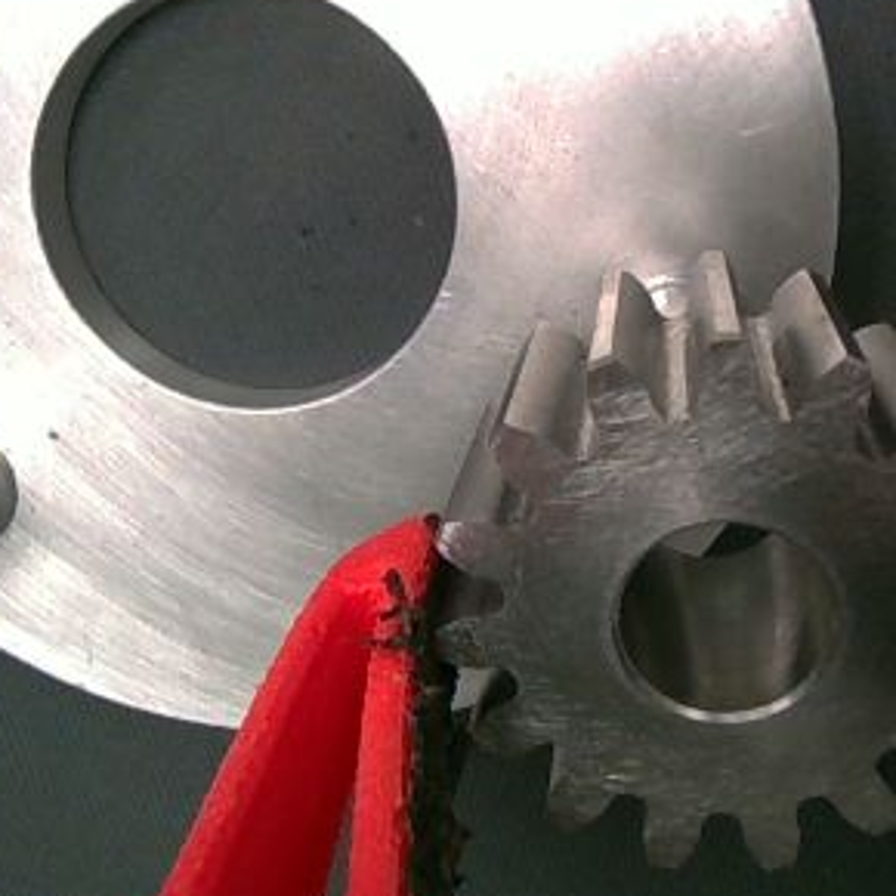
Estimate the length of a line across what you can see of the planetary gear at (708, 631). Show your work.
True span: about 3.7 cm
Endpoints: (631, 798), (848, 334)
Span in pixels = sqrt((848 - 631)^2 + (798 - 334)^2) = 512 px
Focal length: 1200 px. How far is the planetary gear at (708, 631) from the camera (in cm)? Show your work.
Depth = focal length * true span / span in pixels = 1200 * 3.7 / 512 = 8.7 cm
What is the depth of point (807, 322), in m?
0.086
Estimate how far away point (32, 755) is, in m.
0.163
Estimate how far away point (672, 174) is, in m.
0.135
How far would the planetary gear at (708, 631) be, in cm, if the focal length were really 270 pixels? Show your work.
Depth = focal length * true span / span in pixels = 270 * 3.7 / 512 = 2.0 cm
